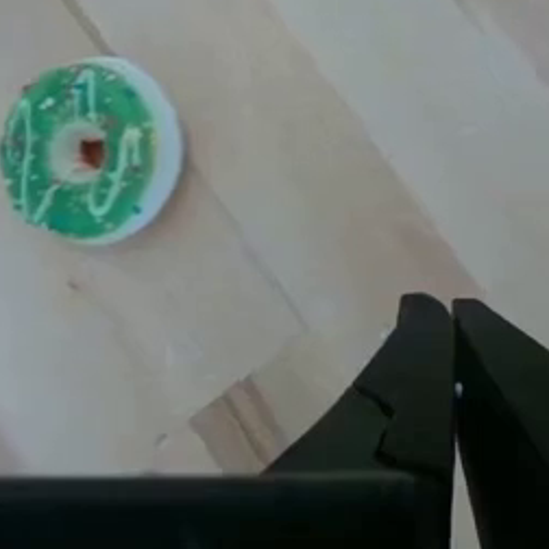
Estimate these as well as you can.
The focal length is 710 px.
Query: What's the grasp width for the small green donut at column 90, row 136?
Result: It measures about 4.7 centimetres.
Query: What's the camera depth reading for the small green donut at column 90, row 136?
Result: Roughly 18.2 centimetres.
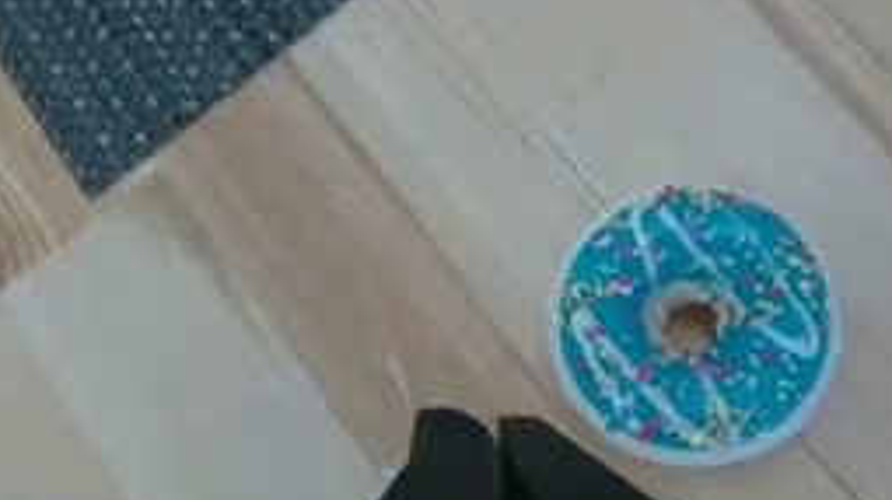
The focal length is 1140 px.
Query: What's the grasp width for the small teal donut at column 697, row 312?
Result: It measures about 4.7 centimetres.
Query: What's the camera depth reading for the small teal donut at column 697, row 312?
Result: Roughly 20.0 centimetres.
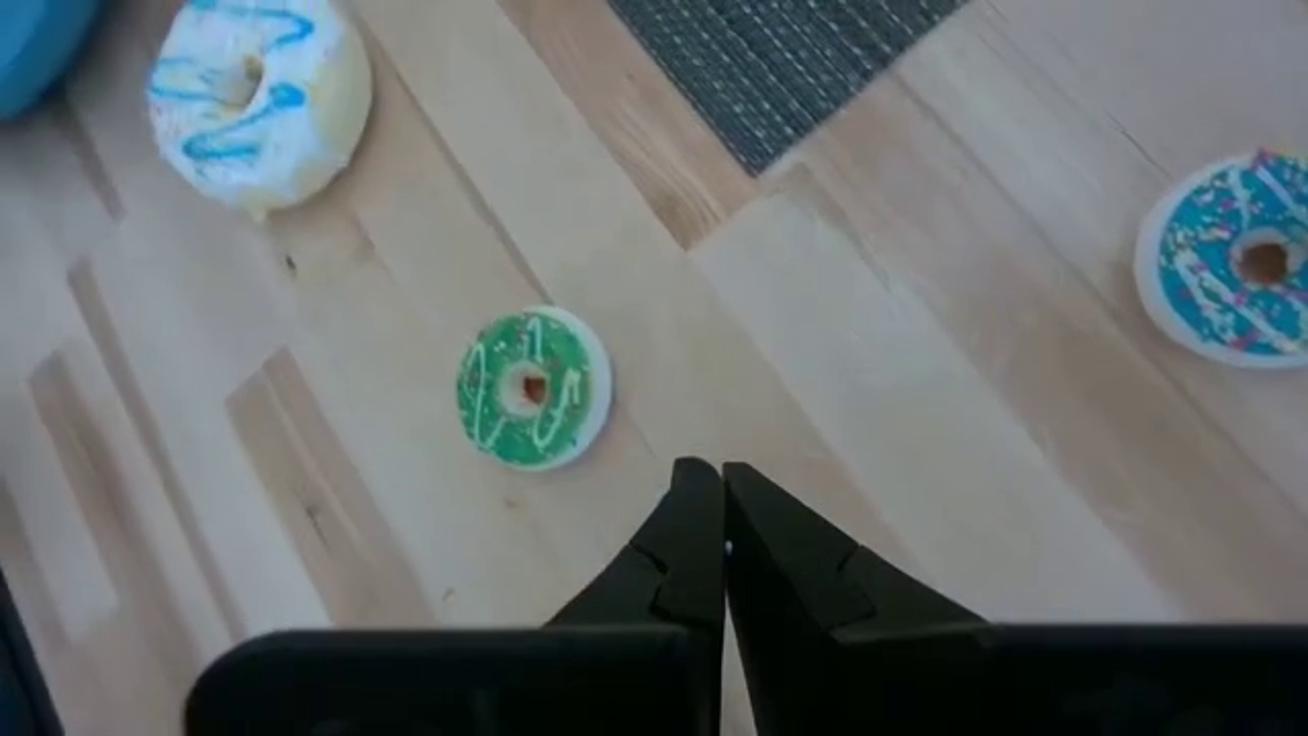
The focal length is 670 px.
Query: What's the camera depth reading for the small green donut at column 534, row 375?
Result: Roughly 19.5 centimetres.
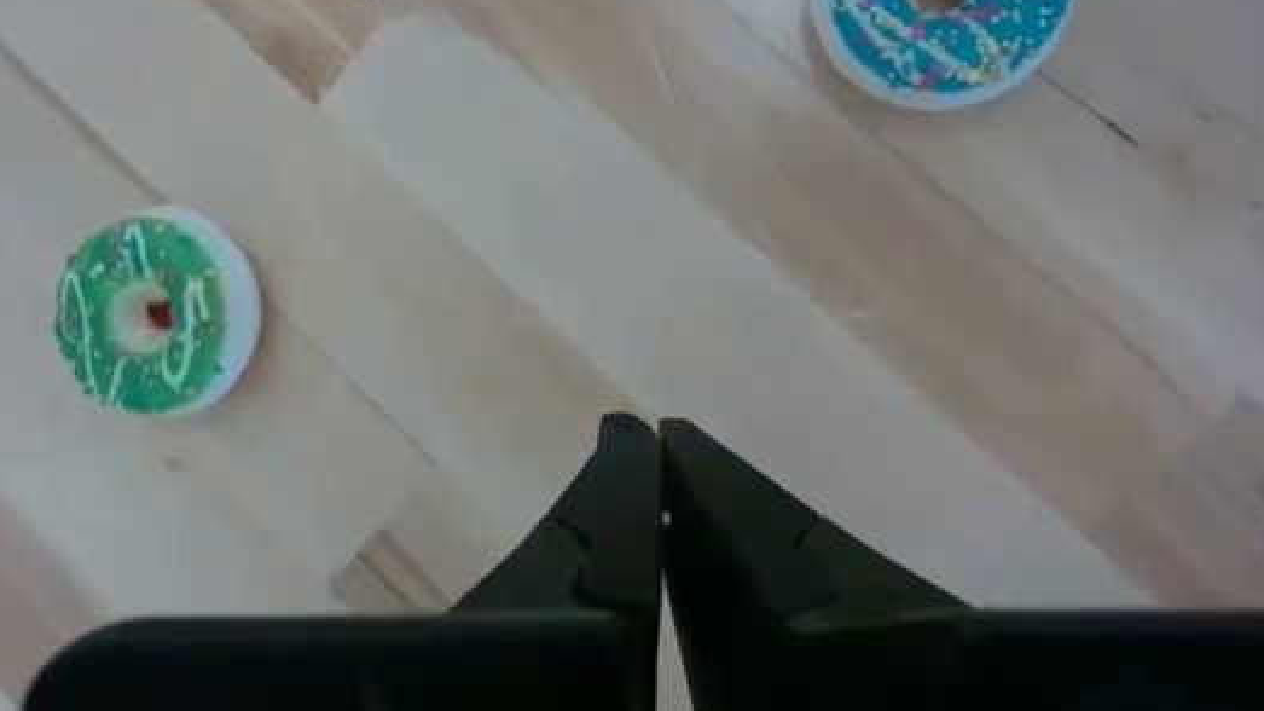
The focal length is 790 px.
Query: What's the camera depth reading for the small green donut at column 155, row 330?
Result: Roughly 18.4 centimetres.
